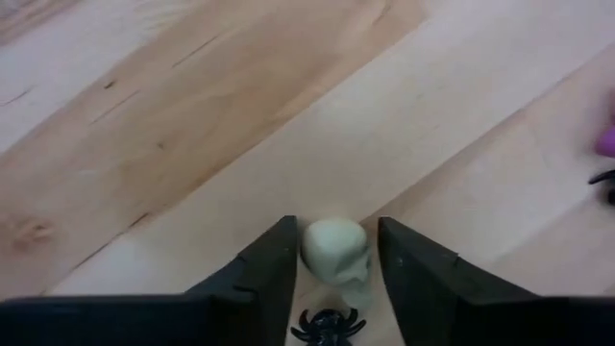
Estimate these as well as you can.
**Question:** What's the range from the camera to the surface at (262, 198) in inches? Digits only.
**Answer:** 4.1

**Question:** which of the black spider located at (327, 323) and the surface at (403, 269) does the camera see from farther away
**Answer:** black spider located at (327, 323)

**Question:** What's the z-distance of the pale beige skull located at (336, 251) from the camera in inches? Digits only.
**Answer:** 3.8

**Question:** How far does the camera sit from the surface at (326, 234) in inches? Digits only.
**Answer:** 4.0

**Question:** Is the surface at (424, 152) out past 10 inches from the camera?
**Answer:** No.

